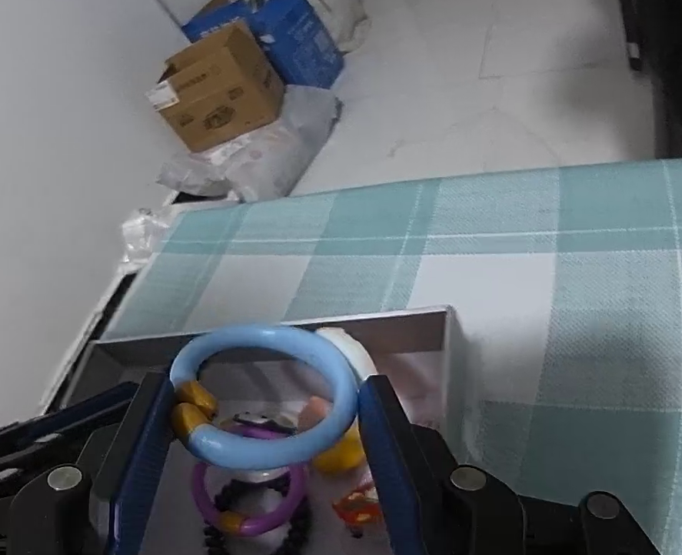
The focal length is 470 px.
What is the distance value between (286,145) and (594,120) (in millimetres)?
675

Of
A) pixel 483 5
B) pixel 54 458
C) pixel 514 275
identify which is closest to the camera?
pixel 54 458

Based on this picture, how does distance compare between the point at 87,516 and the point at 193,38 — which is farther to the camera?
the point at 193,38

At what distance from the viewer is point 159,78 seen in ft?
3.61

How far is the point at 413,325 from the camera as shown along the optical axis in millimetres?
150

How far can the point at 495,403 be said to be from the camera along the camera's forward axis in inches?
7.01

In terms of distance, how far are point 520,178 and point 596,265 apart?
0.07 metres

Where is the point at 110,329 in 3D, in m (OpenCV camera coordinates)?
(-0.172, 0.040, 0.325)

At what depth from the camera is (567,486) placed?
144mm

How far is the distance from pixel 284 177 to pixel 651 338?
95.4 cm

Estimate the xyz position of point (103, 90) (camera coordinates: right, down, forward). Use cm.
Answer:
(-56.1, -45.4, 97.4)

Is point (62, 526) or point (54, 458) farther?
point (54, 458)

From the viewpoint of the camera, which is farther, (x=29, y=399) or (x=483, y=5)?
(x=483, y=5)

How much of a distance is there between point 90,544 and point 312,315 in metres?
0.19

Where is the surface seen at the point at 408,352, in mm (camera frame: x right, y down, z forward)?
(24, 26, 165)

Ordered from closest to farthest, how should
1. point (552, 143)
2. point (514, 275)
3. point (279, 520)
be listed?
point (279, 520) < point (514, 275) < point (552, 143)

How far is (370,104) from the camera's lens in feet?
3.85

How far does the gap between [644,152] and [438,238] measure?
700 mm

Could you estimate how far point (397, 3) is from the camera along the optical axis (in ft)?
5.02

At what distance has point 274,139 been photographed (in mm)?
1039

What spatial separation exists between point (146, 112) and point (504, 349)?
3.759 feet

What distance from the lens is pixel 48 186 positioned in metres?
0.88

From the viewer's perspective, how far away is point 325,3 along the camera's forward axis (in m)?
1.27
